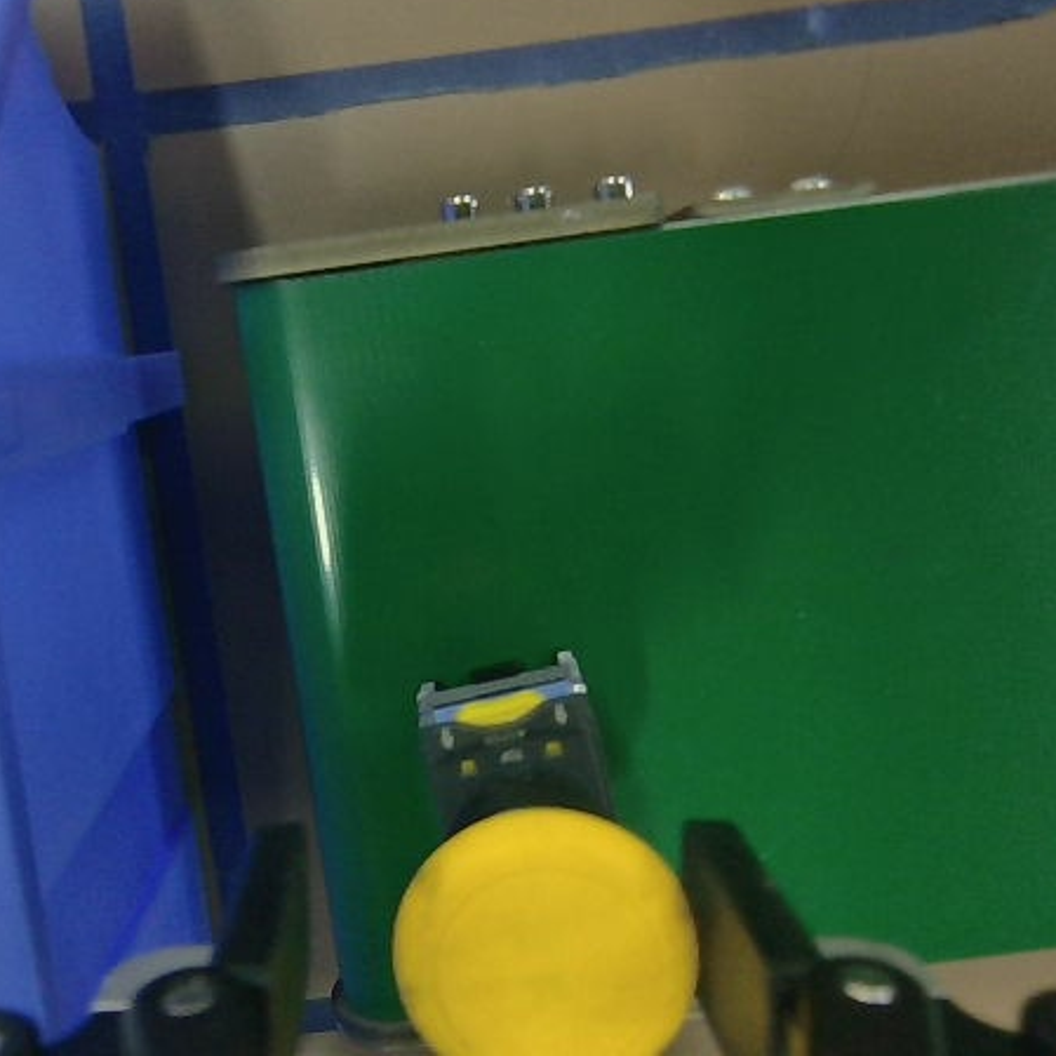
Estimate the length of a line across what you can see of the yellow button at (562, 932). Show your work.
True span ~ 4.1 cm
Opposite edges: (396, 932), (692, 932)
Span in the image = 692 - 396 = 296 px
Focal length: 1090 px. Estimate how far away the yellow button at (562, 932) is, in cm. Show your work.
Depth = focal length * true span / span in the image = 1090 * 4.1 / 296 = 15.1 cm
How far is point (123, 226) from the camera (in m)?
0.263
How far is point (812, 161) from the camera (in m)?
0.261
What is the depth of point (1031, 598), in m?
0.206
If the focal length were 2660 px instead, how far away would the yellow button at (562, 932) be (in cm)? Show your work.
Depth = focal length * true span / span in the image = 2660 * 4.1 / 296 = 36.8 cm
